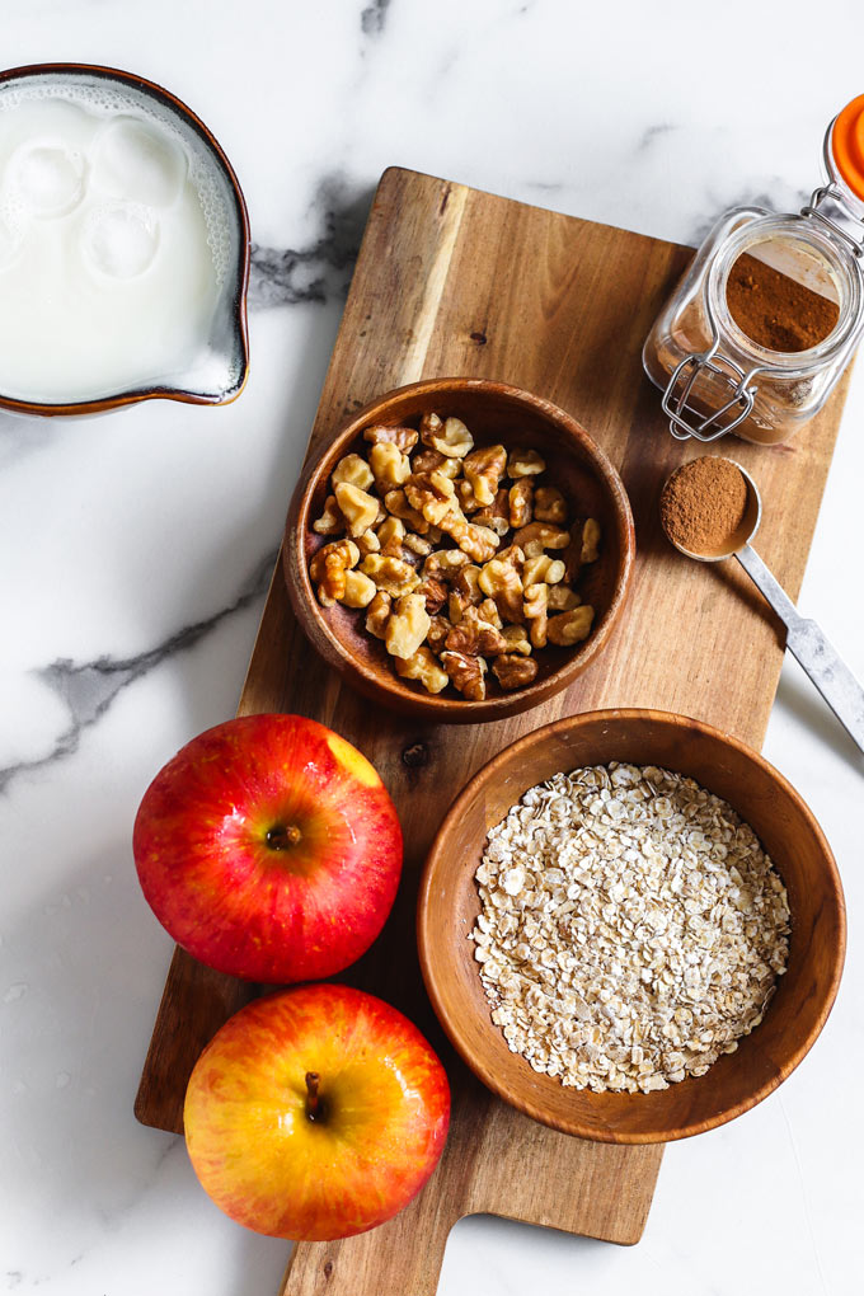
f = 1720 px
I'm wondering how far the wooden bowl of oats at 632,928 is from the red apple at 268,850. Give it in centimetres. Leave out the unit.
11.4

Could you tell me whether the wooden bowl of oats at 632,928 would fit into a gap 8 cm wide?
No

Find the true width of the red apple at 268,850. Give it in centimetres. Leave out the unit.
7.5

